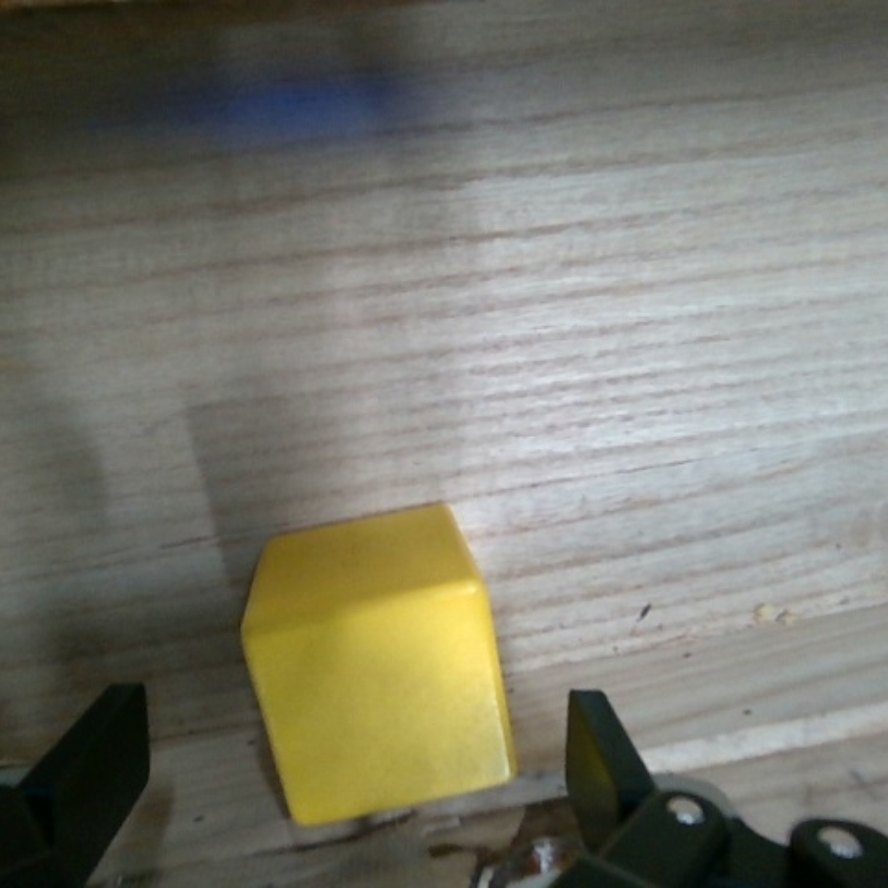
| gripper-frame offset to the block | right 0.002 m, up 0.029 m and back 0.025 m |
